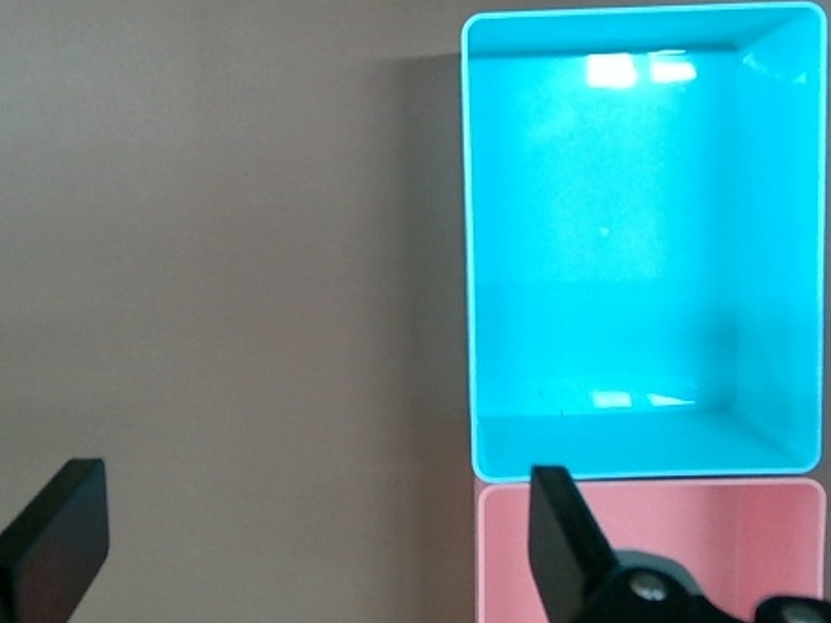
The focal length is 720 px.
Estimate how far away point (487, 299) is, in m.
0.588
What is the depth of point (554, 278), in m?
0.586
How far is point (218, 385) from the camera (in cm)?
59.9
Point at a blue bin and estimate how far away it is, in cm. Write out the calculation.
Position in the image: (787, 234)
Endpoints: (642, 7), (654, 475)
Apparent span = √((654 - 642)² + (475 - 7)²) = 468 px
Real span ≈ 32.0 cm
Distance from the camera = focal length · real span / apparent span = 720 · 32.0 / 468 = 49.2 cm
